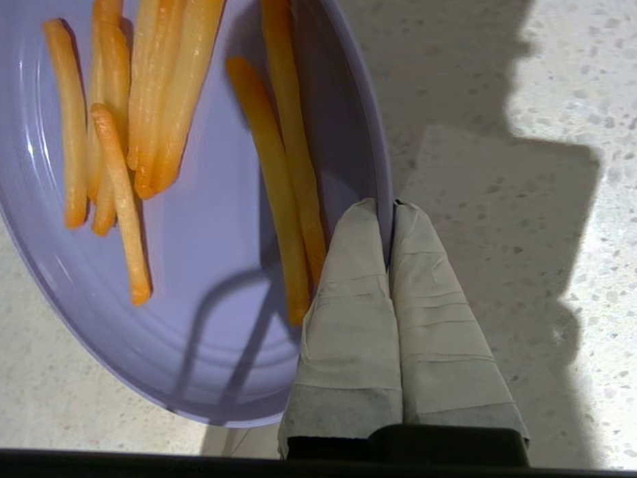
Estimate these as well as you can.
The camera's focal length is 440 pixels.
1. Please compare point (47,366) and the plate at pixel (202,279) and say which is nearer to the camera.
The plate at pixel (202,279) is nearer.
2. Compute the depth of the fries at pixel (173,94) in camera coordinates.
About 16.5 cm.
3. what depth is point (189,137) at
About 17.4 cm.
4. Say which is nearer to the lens: point (200,27) or point (261,358).
The nearer one is point (200,27).
